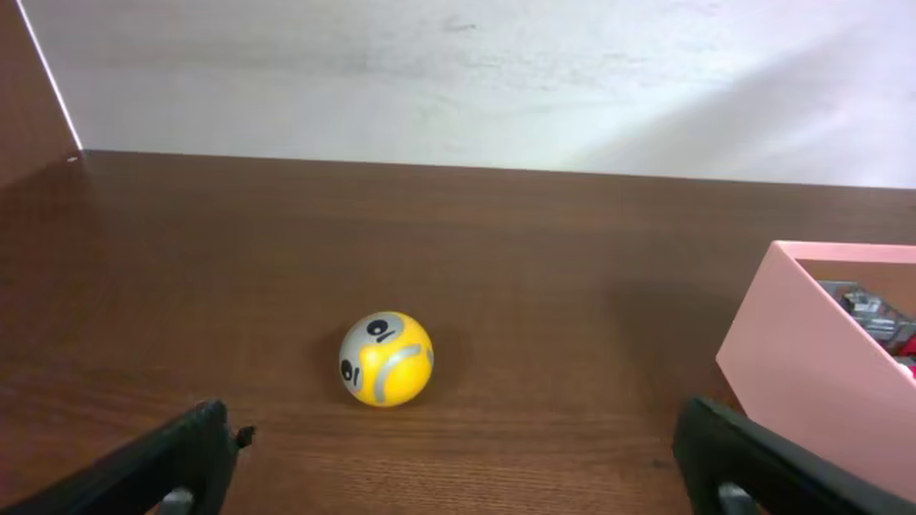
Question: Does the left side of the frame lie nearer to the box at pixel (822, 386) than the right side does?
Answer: no

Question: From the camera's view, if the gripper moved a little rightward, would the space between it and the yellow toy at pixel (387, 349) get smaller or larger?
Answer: larger

